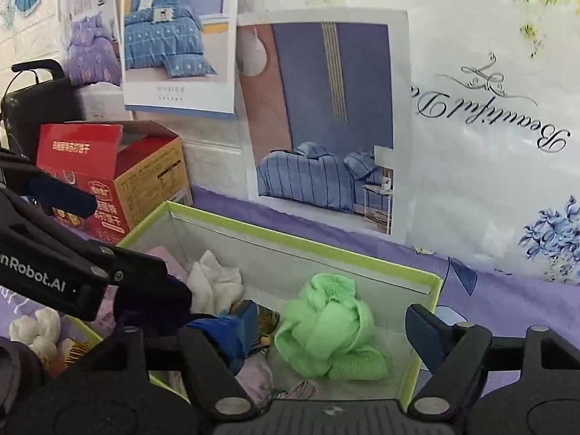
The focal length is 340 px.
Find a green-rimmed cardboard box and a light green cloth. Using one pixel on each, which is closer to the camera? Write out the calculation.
Green-rimmed cardboard box: at (275, 264), depth: about 30.3 cm
Light green cloth: at (325, 333), depth: about 24.8 cm
Compare the depths: 24.8 < 30.3
Closer: light green cloth
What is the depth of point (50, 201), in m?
0.166
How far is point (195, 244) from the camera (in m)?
0.334
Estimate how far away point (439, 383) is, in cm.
6.4
